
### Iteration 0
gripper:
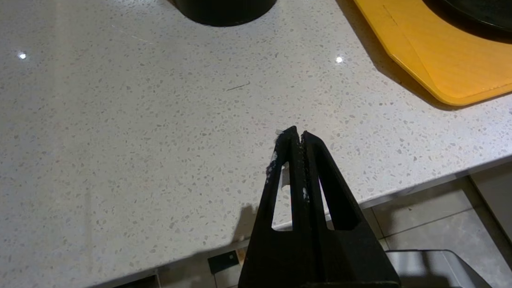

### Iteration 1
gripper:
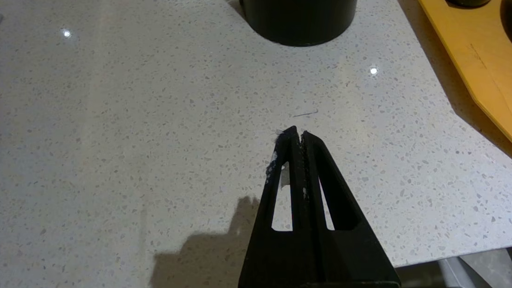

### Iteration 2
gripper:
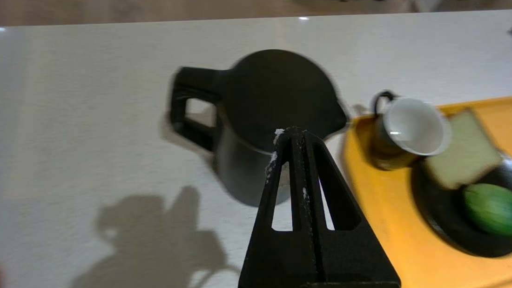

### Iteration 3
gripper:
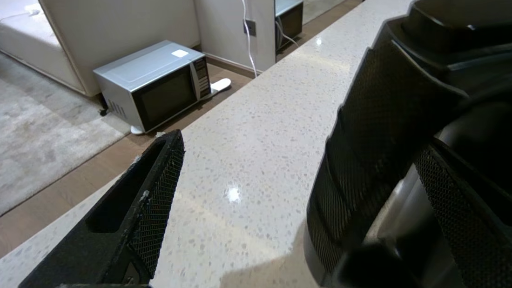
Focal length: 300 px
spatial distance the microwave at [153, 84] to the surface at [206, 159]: 50.0 in
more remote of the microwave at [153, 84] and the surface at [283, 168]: the microwave at [153, 84]
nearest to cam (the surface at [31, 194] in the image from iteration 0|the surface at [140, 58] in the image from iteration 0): the surface at [31, 194] in the image from iteration 0
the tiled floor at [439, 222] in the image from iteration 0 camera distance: 39.3 in
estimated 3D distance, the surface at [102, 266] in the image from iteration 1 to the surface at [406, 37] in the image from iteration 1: 14.8 in
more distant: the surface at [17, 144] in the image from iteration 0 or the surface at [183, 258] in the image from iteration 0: the surface at [17, 144] in the image from iteration 0
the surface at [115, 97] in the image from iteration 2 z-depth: 19.4 in
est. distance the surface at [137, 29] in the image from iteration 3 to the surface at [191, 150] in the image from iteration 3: 60.9 in
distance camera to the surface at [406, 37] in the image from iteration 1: 13.2 in
